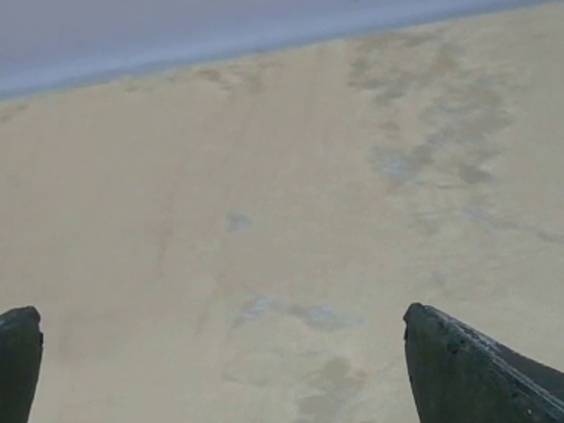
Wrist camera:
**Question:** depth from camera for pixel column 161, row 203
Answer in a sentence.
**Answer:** In camera coordinates, pixel column 161, row 203 has a depth of 45.6 centimetres.

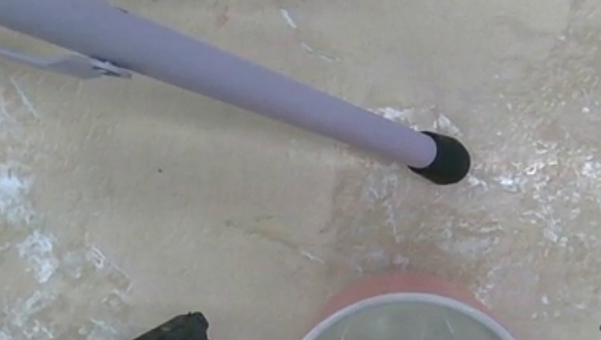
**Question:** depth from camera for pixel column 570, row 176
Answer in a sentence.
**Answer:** In camera coordinates, pixel column 570, row 176 has a depth of 28.1 centimetres.

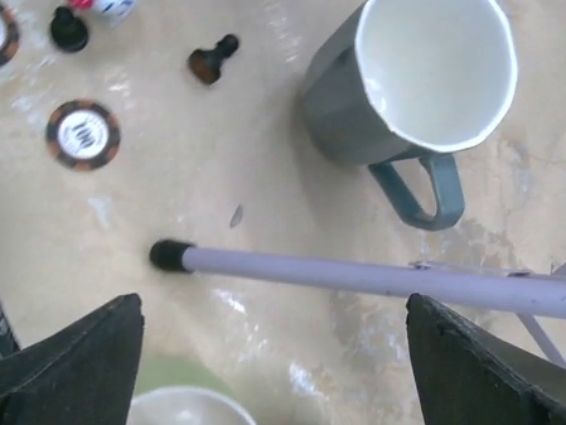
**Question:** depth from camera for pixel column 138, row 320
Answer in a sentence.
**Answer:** In camera coordinates, pixel column 138, row 320 has a depth of 14.1 centimetres.

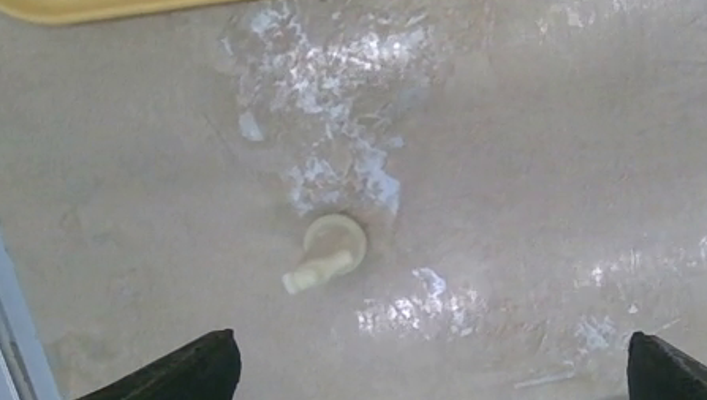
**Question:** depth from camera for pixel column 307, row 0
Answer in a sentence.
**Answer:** In camera coordinates, pixel column 307, row 0 has a depth of 25.5 centimetres.

